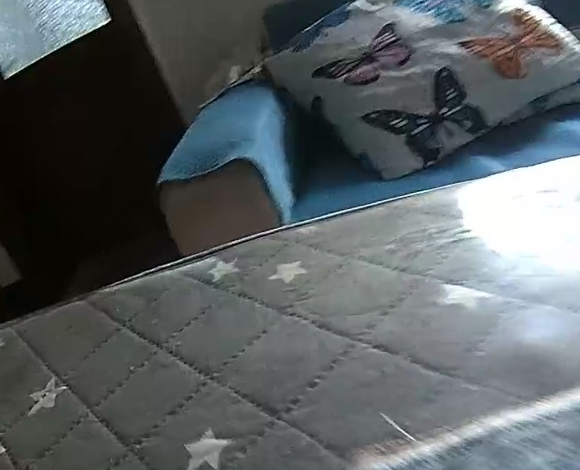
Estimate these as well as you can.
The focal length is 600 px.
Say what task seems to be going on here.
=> No clear task is visible
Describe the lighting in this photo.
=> Dim on the left, with bright glare on the right
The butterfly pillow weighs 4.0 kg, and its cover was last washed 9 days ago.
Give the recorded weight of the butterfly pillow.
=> 4.0 kg
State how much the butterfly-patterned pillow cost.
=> Can't tell from the photo
Which has the lower depth value, the point at [162, 84] or the grey star-quilted mattress seen at [213, 366]?
=> The grey star-quilted mattress seen at [213, 366] is closer to the camera.
